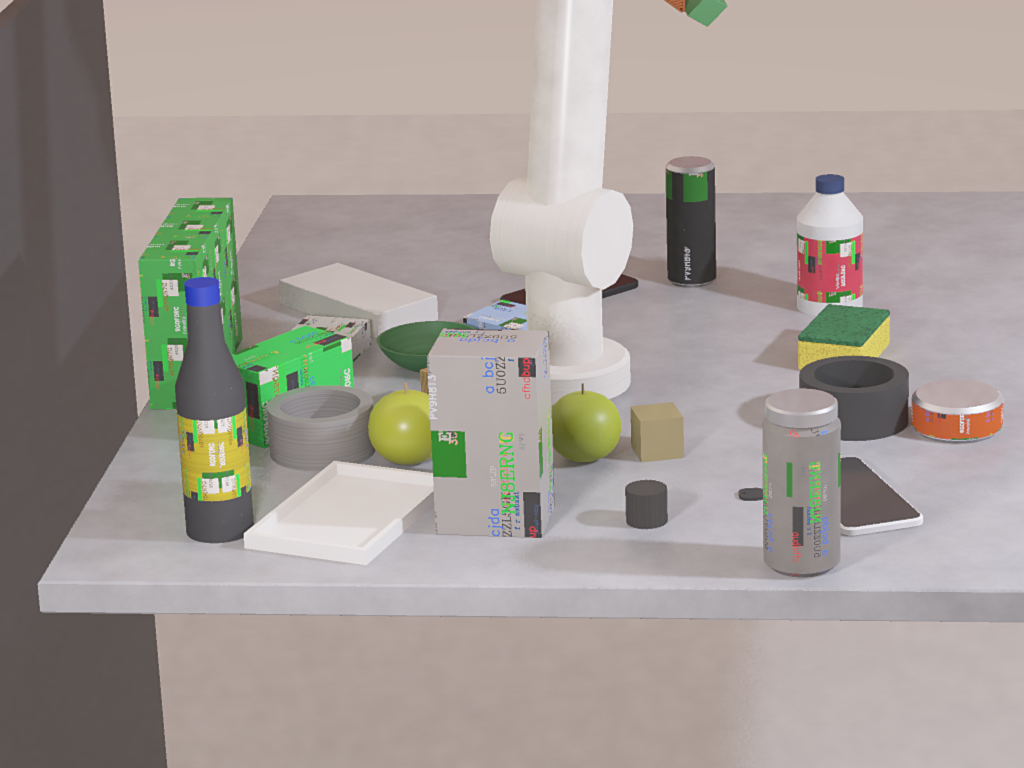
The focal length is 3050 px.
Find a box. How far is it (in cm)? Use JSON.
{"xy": [163, 275], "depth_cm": 294.1}
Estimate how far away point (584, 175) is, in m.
2.910
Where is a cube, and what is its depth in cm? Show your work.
Location: (657, 432)
Edge pixels: (654, 404), (660, 460)
Size in the image = √((660 − 654)² + (460 − 404)²) = 56 px
True size ≈ 5.2 cm
Depth = focal length × true size ÷ size in the image = 3050 × 5.2 ÷ 56 = 283.2 cm
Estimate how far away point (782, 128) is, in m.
7.290
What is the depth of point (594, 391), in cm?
295.0
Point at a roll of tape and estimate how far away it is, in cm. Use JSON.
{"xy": [862, 394], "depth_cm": 282.9}
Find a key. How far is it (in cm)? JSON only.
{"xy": [751, 494], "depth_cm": 272.5}
